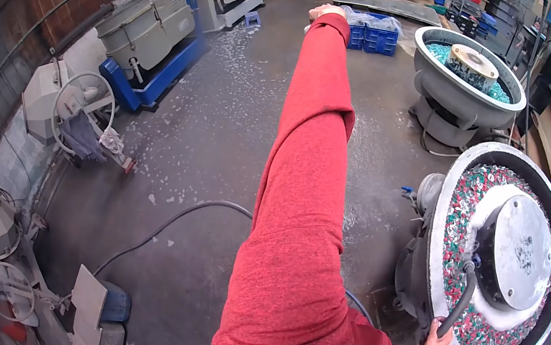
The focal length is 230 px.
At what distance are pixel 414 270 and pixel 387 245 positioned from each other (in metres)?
0.769

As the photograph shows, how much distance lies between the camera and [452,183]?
58.8 centimetres

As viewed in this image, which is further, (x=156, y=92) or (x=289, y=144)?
(x=156, y=92)

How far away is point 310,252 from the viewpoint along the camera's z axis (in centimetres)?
13.4

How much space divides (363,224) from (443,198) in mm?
934

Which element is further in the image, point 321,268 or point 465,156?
point 465,156

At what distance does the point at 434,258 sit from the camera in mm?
498

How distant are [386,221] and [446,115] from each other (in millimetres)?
985

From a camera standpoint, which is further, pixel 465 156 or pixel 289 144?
pixel 465 156

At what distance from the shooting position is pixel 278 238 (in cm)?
13.9

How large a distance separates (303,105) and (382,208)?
1.486 m

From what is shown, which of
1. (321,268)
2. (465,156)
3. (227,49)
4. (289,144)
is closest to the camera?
(321,268)

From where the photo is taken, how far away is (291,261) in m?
0.129

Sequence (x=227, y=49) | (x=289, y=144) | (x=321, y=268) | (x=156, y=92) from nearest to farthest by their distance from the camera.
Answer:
(x=321, y=268)
(x=289, y=144)
(x=156, y=92)
(x=227, y=49)

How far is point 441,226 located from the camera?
53.7 centimetres

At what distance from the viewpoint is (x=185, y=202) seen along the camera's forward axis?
1.725 meters

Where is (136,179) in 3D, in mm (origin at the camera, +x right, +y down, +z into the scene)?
(-1346, 76, 1882)

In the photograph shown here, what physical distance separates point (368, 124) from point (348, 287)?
135.3 cm

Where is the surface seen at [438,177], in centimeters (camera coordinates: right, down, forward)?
(77.8, 2.6, 88.4)

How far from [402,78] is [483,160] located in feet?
6.520

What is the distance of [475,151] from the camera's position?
629 millimetres

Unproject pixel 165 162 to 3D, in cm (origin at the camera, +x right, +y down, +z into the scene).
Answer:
(-105.0, -9.2, 197.0)

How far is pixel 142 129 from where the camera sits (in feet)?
7.606
